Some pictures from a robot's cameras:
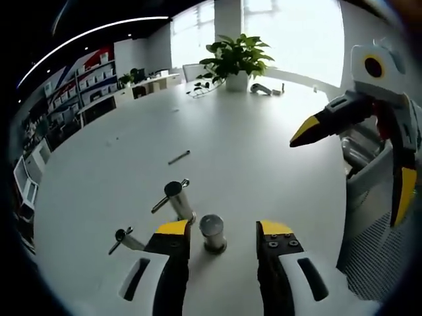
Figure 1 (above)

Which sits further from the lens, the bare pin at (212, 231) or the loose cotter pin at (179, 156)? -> the loose cotter pin
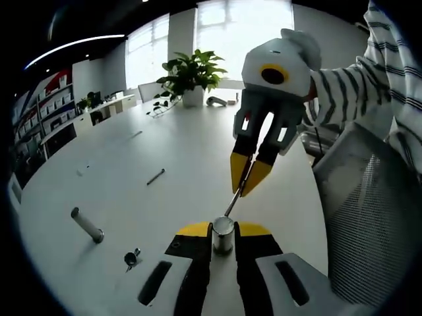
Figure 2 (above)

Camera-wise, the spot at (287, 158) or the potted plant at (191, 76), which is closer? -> the spot at (287, 158)
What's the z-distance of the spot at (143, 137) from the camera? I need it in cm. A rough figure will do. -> 42 cm
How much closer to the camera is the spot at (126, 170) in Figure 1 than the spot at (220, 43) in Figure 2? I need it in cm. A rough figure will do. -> 156 cm
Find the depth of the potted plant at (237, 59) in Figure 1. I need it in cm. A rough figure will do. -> 58 cm
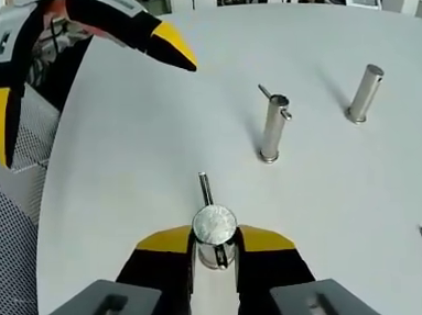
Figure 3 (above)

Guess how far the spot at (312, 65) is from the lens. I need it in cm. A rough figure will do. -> 28 cm
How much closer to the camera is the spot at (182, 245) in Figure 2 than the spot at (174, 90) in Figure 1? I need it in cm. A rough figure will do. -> 77 cm
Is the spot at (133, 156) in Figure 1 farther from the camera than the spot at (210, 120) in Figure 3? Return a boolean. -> true
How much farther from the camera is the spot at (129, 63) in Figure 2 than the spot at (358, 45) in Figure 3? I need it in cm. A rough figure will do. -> 215 cm
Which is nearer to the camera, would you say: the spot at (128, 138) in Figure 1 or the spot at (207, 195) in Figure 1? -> the spot at (207, 195) in Figure 1
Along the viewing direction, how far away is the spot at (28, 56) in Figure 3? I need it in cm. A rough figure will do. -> 12 cm
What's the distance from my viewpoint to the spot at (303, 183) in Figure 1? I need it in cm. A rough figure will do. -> 21 cm
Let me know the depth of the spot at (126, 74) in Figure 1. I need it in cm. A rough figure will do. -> 205 cm
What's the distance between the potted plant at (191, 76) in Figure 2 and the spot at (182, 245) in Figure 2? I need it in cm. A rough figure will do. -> 78 cm
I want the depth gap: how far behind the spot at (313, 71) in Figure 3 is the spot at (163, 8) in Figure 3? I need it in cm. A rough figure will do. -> 222 cm
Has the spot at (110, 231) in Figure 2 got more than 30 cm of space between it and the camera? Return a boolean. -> false
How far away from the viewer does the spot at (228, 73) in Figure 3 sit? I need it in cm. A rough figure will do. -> 28 cm
